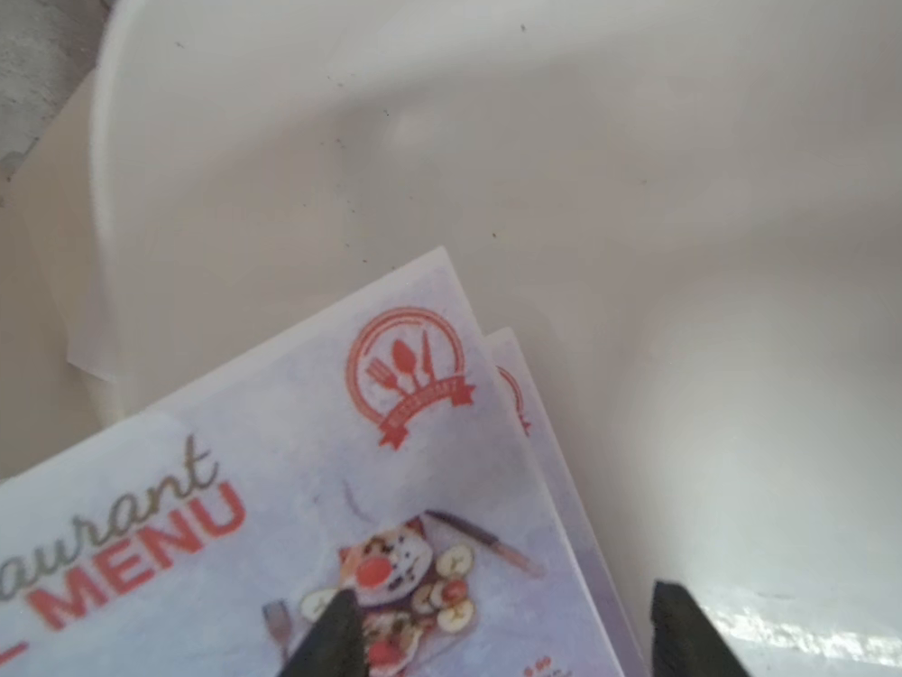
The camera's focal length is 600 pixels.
left shift needed to align gripper with the top menu at [247, 542]?
Yep.
In gripper-forward terms, how far away is the top menu at [247, 542] from the tips?
0.9 inches.
